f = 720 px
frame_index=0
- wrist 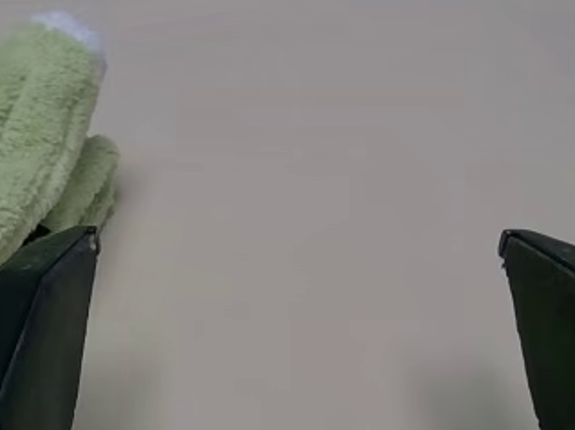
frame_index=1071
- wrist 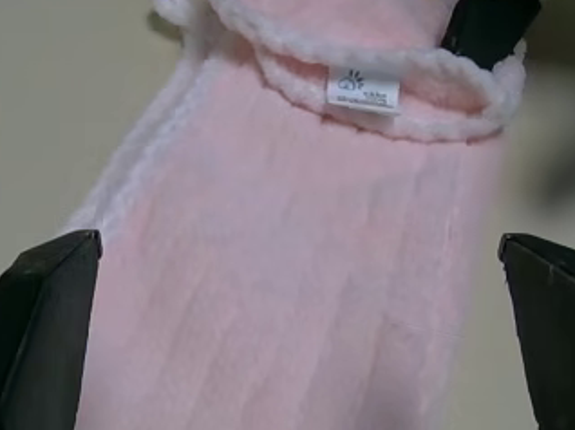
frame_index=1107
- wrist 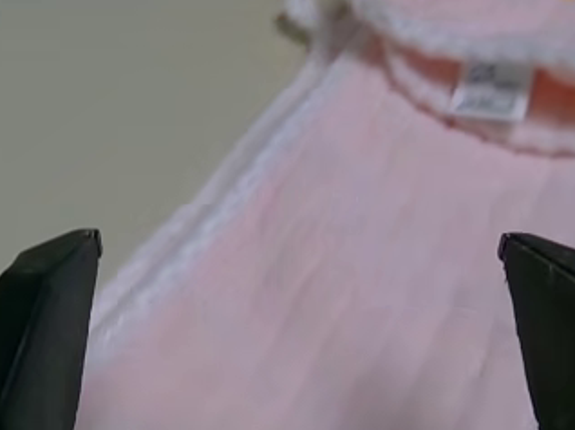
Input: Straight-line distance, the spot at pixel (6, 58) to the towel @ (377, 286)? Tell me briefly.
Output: My estimate is 0.200 m.
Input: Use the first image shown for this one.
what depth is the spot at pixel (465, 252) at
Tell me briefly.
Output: It's roughly 0.211 m from the lens.
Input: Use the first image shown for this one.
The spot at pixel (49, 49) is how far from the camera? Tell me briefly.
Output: I'd estimate 0.176 m.
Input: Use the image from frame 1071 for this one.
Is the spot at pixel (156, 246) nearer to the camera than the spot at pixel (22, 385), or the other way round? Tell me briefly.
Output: That's the spot at pixel (22, 385).
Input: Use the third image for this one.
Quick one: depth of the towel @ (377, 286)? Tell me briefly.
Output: Roughly 0.223 m from the viewpoint.
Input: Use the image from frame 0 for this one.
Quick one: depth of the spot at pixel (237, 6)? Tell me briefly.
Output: About 0.378 m from the camera.
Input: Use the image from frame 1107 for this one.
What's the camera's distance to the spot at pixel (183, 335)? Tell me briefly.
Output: 0.209 m.
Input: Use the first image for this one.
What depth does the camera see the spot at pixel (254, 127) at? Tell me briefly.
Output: 0.268 m, roughly.
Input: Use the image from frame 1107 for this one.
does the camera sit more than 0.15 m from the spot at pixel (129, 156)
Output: yes
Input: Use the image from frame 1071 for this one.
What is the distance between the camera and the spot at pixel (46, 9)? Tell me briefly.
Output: 0.325 m from the camera.
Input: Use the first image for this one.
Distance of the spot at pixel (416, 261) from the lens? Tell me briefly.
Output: 0.207 m from the camera.
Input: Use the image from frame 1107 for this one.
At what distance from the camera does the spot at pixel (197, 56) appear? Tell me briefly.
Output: Estimated at 0.316 m.
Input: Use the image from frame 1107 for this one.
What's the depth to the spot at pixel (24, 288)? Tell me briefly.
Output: That's 0.096 m.
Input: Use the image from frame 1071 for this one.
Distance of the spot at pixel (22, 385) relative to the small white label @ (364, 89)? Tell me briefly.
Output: I'd say 0.197 m.
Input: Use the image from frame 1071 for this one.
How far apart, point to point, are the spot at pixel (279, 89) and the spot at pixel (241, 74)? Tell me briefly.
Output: Around 0.019 m.
